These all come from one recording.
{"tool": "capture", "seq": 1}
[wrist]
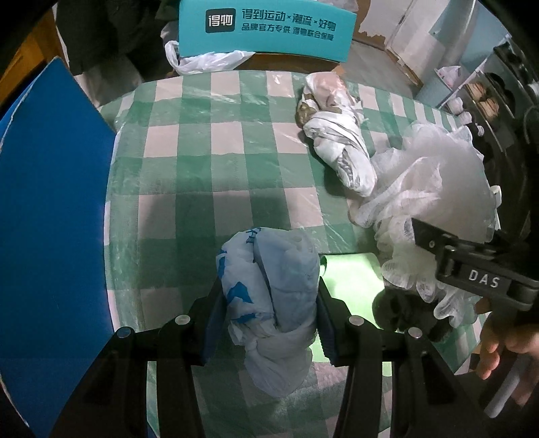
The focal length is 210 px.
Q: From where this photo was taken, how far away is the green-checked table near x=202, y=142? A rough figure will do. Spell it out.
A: one hundred sixty-two millimetres
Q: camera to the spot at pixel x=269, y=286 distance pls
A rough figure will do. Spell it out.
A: ninety-three millimetres
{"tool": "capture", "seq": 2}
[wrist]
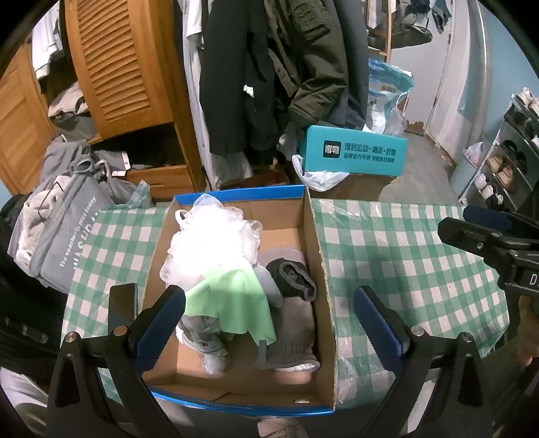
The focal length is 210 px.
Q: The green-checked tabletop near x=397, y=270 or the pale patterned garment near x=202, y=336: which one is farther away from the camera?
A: the green-checked tabletop
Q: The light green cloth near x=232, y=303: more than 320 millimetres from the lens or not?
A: no
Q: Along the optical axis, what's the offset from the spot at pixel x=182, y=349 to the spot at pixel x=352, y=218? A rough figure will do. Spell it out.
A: one hundred thirty-six millimetres
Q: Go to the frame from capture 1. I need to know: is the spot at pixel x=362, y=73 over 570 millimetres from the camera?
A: yes
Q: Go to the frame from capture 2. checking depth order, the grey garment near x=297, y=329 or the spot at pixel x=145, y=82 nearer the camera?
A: the grey garment near x=297, y=329
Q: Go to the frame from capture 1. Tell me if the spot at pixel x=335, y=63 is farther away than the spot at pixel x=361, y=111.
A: yes
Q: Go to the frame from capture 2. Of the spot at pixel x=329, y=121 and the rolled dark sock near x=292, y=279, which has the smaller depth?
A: the rolled dark sock near x=292, y=279
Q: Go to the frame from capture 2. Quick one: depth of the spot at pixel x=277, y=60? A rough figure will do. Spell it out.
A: four hundred sixty-one millimetres
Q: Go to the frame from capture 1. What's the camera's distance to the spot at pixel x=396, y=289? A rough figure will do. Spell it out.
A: one hundred fifty-five millimetres
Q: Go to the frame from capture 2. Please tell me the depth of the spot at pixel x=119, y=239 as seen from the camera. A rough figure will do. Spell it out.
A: four hundred ten millimetres
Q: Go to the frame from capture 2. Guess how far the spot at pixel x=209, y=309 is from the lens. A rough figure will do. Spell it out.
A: two hundred twenty-nine millimetres
